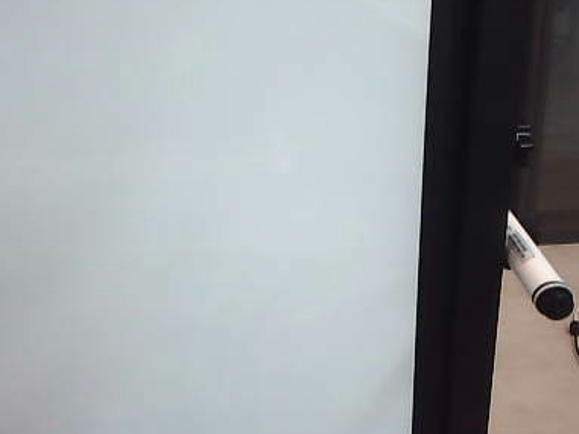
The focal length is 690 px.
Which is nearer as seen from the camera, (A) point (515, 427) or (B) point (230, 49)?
(B) point (230, 49)

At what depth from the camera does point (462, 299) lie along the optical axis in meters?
0.334

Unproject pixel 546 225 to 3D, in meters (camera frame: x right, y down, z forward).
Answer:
(0.838, 0.027, 2.283)

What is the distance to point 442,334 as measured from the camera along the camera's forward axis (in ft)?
1.164

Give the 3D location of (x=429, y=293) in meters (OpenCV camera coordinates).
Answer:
(0.069, 0.038, 0.345)

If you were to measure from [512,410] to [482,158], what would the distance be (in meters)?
1.377

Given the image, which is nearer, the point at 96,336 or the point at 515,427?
the point at 96,336

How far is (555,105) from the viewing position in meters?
2.107

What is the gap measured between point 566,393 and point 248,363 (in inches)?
56.09

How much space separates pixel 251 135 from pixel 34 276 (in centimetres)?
13.1

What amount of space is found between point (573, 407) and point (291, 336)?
138.7 centimetres

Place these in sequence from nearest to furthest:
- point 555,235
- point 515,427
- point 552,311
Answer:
point 552,311 < point 515,427 < point 555,235

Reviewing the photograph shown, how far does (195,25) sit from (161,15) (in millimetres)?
14

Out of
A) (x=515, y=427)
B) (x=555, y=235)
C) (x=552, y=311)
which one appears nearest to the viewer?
(x=552, y=311)

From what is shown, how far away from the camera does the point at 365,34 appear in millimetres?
296

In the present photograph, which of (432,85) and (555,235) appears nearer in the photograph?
(432,85)

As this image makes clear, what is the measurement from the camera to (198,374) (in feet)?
1.211

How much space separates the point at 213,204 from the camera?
32.8 cm

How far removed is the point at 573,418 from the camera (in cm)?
151.4

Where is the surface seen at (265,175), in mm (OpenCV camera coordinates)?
(-11, -20, 322)

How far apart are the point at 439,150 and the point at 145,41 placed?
0.138 metres

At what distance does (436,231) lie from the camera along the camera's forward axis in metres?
0.329

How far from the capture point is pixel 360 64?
30.1 cm
